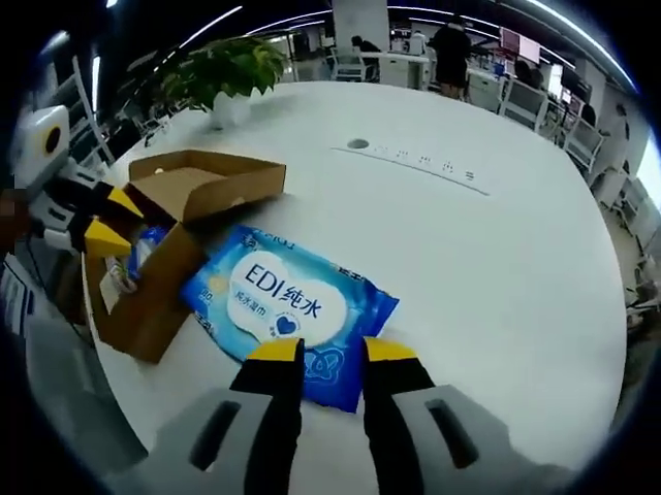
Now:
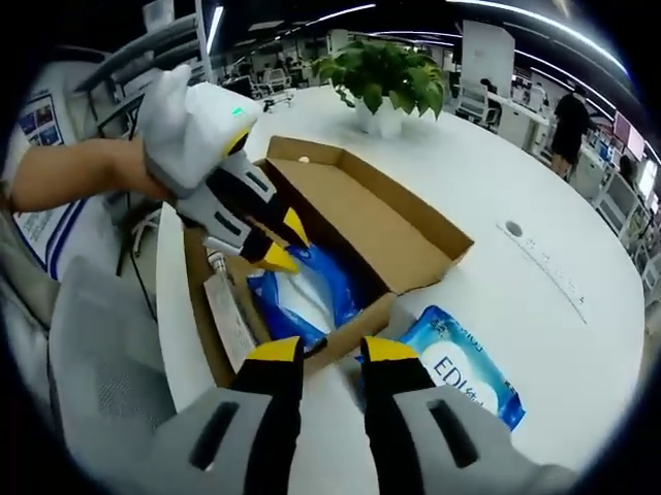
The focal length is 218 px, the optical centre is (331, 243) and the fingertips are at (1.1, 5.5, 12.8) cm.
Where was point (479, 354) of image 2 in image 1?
[293, 251]
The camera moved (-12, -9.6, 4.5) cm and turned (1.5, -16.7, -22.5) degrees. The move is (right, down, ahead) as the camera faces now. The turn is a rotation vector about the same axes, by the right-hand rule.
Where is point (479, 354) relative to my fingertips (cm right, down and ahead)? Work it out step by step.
Match in image 1: (293, 251)
Lens distortion: too large to triangulate
Depth by eye ~ 15.2 cm
Right of the camera ~ 14.2 cm
Down from the camera ~ 10.6 cm
From the fingertips = (right, down, depth) - fingertips = (14.2, 10.6, 15.2) - (1.1, 5.5, 12.8) = (13.1, 5.1, 2.4) cm
Would closing now pinch that exact spot? no
